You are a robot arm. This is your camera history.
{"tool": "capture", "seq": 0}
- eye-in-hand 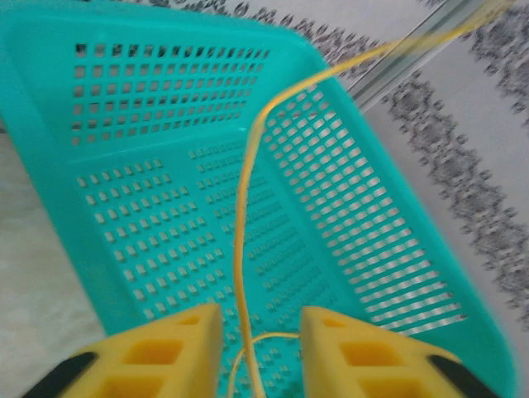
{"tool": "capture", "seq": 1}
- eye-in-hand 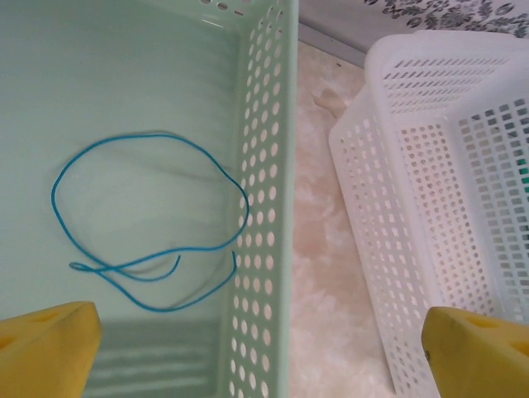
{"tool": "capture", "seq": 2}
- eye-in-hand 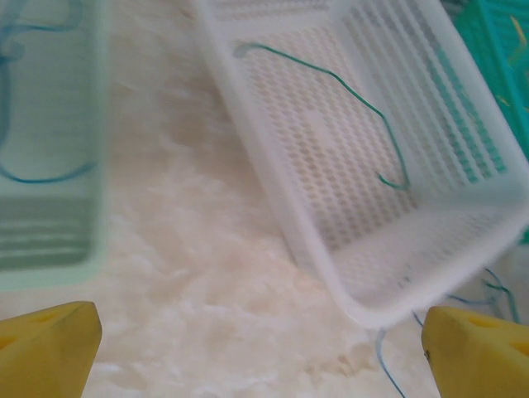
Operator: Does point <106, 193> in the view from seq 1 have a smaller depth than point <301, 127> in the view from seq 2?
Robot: yes
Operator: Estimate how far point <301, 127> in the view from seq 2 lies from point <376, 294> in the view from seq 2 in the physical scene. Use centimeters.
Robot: 19.5 centimeters
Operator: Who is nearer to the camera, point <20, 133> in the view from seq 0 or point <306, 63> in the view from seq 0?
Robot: point <20, 133> in the view from seq 0
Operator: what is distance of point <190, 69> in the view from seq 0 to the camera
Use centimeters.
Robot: 24.6 centimeters
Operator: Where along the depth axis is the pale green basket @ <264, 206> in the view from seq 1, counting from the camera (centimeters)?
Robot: 21.8 centimeters
